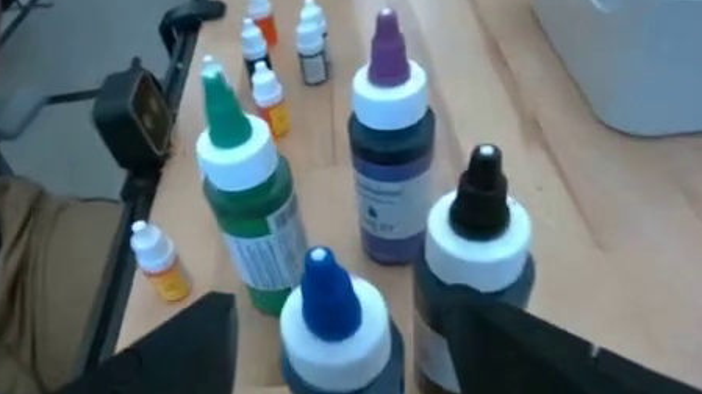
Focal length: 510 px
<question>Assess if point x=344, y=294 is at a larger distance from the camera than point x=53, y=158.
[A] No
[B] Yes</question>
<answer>[A] No</answer>
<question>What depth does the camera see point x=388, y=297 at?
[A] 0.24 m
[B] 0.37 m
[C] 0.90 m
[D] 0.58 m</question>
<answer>[A] 0.24 m</answer>
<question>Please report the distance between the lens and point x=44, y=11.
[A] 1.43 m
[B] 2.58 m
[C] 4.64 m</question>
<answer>[B] 2.58 m</answer>
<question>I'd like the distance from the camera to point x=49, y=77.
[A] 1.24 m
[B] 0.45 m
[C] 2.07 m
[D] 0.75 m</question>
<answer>[C] 2.07 m</answer>
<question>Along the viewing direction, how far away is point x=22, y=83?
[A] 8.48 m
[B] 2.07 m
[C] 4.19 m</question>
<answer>[B] 2.07 m</answer>
